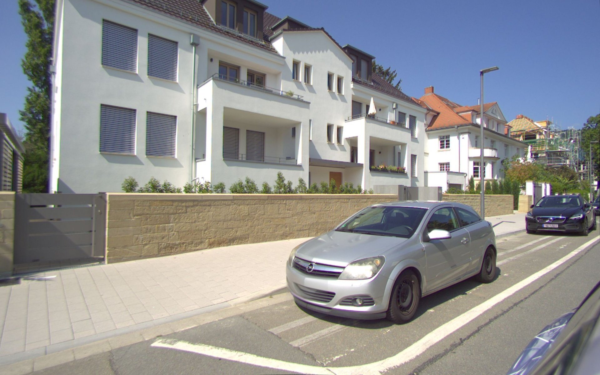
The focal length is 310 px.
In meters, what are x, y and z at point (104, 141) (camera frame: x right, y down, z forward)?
(-6.88, -1.46, 11.16)

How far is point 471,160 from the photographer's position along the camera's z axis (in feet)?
108

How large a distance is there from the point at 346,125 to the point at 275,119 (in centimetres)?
603

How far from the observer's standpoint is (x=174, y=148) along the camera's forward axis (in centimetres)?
1270

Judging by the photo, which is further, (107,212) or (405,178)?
(405,178)

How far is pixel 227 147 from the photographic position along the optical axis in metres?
14.7

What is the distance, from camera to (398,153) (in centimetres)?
2270

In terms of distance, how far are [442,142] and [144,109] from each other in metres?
32.6

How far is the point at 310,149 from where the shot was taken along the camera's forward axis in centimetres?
1726

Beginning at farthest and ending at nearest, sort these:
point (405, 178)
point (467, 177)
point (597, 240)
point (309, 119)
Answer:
point (467, 177)
point (405, 178)
point (309, 119)
point (597, 240)

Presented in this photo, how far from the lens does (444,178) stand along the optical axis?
982 inches

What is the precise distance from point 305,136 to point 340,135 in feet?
15.5

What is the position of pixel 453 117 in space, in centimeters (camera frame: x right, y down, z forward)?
(1772, -722, 3490)

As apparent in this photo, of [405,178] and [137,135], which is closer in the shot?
[137,135]

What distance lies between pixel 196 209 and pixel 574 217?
12.8m

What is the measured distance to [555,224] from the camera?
444 inches

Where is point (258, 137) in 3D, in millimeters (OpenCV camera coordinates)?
(-1911, -2316, 15873)

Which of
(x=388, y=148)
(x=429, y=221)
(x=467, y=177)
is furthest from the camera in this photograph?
(x=467, y=177)

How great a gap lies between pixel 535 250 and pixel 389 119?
49.3ft

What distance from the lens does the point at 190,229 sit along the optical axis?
276 inches

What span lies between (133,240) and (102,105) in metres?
7.19

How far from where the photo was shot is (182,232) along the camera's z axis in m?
6.88

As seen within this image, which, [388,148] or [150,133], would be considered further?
[388,148]
